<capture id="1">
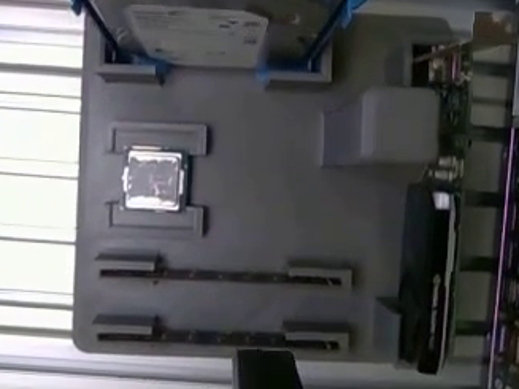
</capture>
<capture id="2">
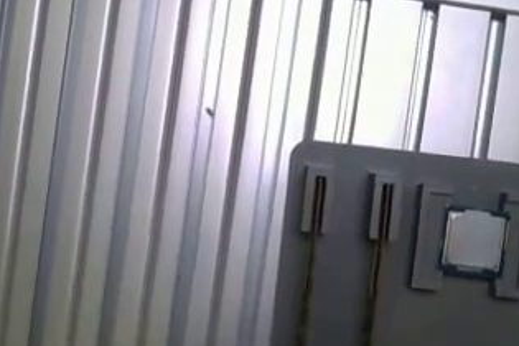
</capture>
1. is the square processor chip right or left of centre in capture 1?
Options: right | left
left
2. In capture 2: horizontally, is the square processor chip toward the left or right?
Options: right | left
right
